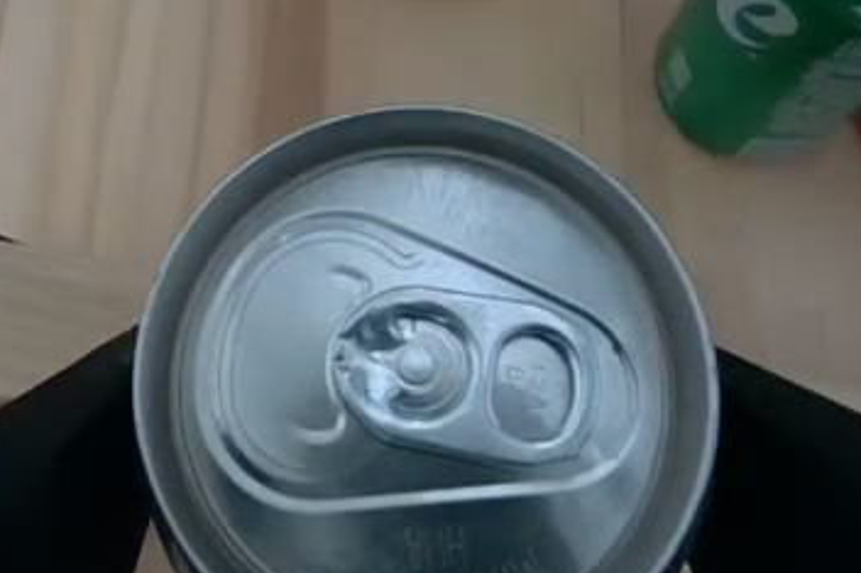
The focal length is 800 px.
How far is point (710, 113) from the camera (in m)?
0.257
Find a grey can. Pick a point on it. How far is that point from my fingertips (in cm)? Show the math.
Where the fingertips would meet: pixel (405, 370), depth ≈ 11.0 cm
Grey can: pixel (426, 373), depth ≈ 7.9 cm
Ahead = object depth - fingertip depth = 7.9 - 11.0 = -3.1 cm
Right of the fingertips ≈ -0.1 cm
Down from the fingertips ≈ -0.5 cm
Straight-line distance = sqrt(ahead^2 + right^2 + down^2) = sqrt((-3.1)^2 + (-0.1)^2 + (-0.5)^2) = 3.1 cm
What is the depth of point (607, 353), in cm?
8.2
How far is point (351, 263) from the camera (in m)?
0.085
